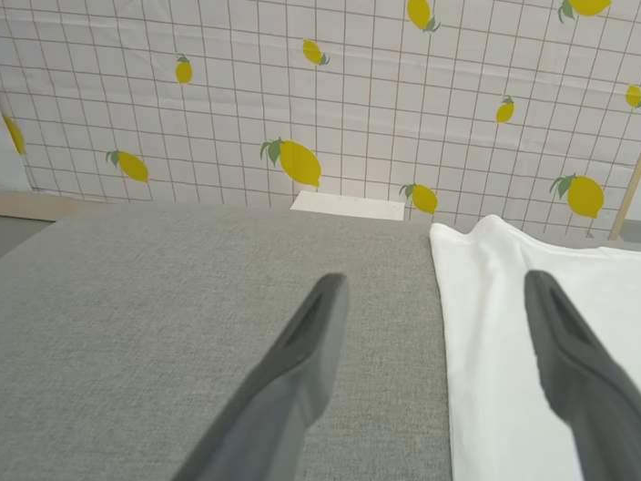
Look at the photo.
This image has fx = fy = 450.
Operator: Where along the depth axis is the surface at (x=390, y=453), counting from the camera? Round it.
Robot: 21 centimeters
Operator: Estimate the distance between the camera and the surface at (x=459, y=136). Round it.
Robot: 84 centimeters
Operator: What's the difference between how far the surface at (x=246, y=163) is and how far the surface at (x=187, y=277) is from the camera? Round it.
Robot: 62 centimeters
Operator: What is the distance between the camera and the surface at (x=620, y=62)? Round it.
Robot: 71 centimeters
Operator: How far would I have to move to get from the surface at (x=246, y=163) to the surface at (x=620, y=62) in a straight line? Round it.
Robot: 75 centimeters
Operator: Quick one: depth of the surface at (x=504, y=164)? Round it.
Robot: 85 centimeters
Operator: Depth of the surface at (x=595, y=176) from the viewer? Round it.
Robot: 82 centimeters
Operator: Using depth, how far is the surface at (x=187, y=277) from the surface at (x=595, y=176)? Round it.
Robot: 82 centimeters
